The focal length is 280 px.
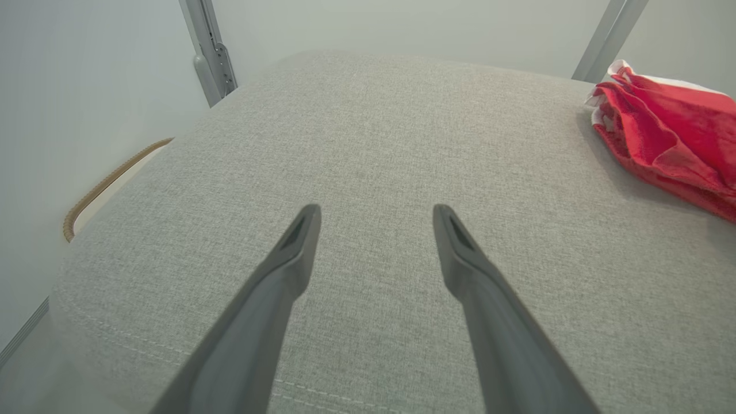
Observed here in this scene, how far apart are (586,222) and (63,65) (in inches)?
27.64

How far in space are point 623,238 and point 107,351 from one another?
14.31 inches

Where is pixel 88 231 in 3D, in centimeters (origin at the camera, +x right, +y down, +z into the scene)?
(-22.1, 2.7, 21.0)

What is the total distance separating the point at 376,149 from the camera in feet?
0.845

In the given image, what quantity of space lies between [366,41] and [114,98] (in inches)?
22.35

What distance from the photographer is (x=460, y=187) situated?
22.7 cm

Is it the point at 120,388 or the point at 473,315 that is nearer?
the point at 473,315

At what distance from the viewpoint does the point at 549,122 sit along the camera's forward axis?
0.968 feet

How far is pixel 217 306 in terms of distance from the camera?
170 mm

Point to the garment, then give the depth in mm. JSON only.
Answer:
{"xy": [667, 144], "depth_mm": 218}

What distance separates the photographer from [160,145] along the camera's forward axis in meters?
0.598

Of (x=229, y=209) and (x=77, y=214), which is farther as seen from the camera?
(x=77, y=214)

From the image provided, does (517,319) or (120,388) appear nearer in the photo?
(517,319)

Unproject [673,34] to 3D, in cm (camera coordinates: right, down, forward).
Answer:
(66.9, -35.8, 56.6)

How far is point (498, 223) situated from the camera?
0.206 m

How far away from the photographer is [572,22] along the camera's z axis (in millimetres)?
604

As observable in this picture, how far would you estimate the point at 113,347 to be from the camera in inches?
6.64

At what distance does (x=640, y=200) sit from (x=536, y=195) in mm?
88
